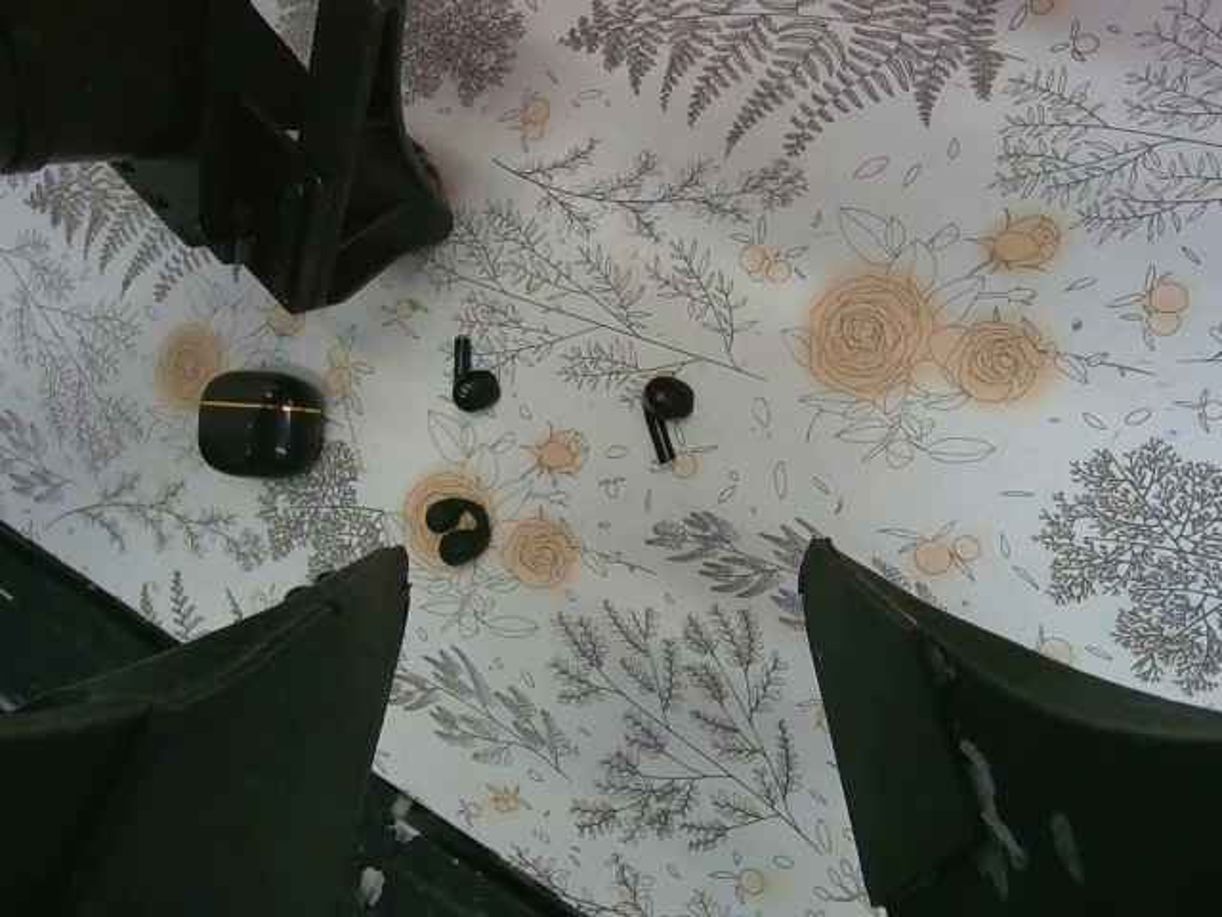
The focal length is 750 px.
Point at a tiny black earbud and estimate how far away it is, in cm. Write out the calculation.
Position in the image: (461, 545)
Edges: (448, 499), (473, 559)
Size in the image = √((473 − 448)² + (559 − 499)²) = 65 px
True size ≈ 2.6 cm
Distance = focal length × true size / size in the image = 750 × 2.6 / 65 = 30.0 cm
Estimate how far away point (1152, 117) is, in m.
0.232
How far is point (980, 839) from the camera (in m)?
0.078
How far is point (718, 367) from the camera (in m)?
0.269
